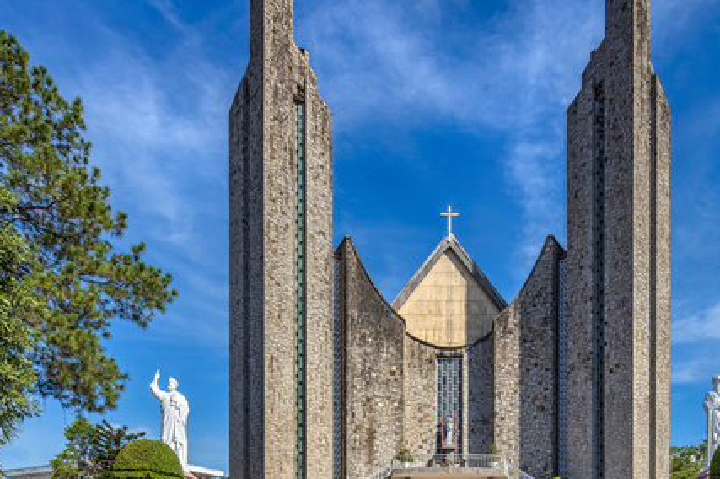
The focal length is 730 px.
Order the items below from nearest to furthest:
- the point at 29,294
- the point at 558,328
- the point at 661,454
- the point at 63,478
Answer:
the point at 29,294 < the point at 661,454 < the point at 558,328 < the point at 63,478

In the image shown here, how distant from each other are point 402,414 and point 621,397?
822cm

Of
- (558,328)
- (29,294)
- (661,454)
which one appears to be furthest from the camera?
(558,328)

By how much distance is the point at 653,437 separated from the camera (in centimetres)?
2239

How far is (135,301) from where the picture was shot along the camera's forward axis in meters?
17.5

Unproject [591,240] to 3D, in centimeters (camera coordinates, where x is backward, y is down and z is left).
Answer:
(-2517, 2, -821)

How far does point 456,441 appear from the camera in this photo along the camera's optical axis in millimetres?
26758

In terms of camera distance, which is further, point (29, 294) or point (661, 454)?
point (661, 454)

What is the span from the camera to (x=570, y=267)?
26.1 m

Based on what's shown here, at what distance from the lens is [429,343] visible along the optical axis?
29.1 meters

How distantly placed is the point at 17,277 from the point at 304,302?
44.8ft

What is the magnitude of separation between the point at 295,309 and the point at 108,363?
9.33 m

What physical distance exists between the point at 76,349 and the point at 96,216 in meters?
3.09

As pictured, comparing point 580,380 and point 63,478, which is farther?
point 63,478

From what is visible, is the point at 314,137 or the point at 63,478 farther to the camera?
the point at 63,478

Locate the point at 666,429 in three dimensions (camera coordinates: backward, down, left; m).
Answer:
(-22.68, 6.24, -10.09)

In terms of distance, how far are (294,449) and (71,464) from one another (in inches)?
573

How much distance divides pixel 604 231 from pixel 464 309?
7802mm

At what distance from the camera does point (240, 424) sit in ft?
78.7

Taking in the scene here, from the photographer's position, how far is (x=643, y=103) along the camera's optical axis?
24.7 meters

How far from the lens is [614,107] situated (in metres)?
25.2

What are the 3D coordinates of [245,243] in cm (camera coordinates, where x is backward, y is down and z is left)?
(-2565, 17, 386)

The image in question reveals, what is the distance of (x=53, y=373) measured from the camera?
16194mm
